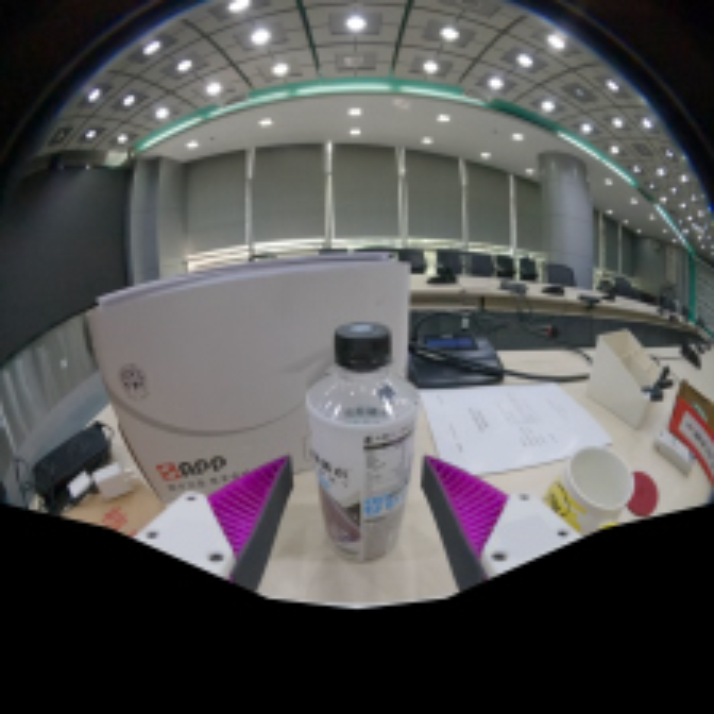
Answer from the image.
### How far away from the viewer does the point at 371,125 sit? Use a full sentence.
Looking through the camera, the point at 371,125 is about 3.11 m away.

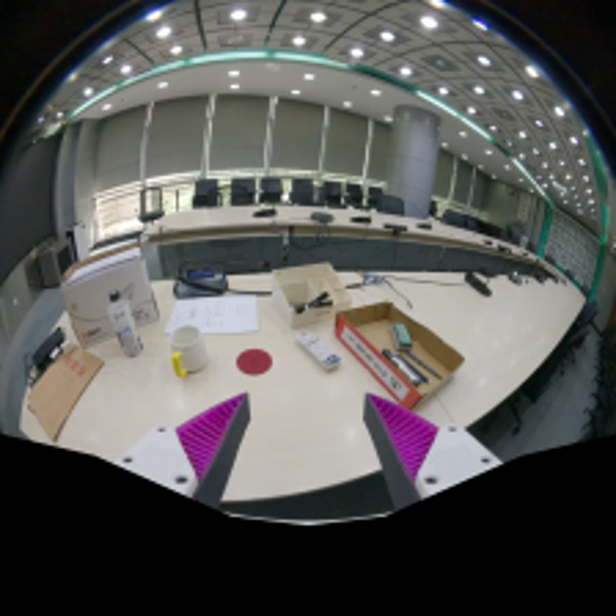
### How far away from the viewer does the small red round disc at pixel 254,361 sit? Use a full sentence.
Looking through the camera, the small red round disc at pixel 254,361 is about 0.59 m away.

